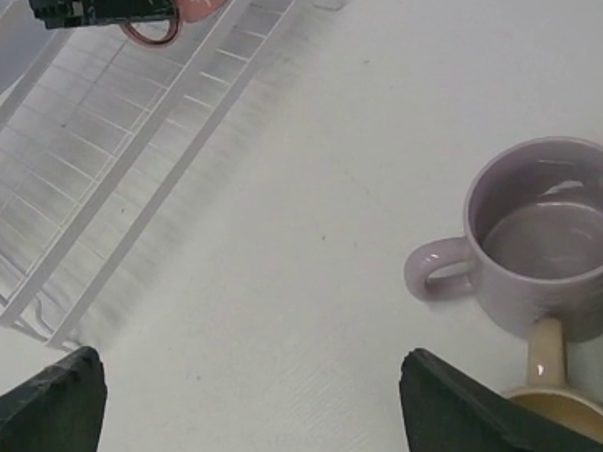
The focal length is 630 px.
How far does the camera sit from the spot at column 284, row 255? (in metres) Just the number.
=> 0.494
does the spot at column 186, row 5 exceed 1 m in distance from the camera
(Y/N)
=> N.
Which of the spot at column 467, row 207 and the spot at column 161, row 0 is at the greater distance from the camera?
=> spot at column 161, row 0
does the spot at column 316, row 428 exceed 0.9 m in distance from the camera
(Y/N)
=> N.
